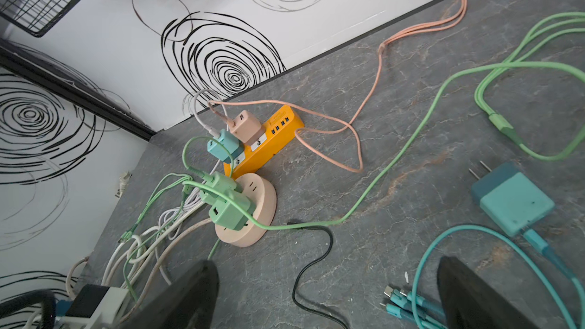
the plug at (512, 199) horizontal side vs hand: right
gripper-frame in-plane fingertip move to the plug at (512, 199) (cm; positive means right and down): [16.0, 4.8]
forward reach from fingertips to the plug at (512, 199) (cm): 9.2
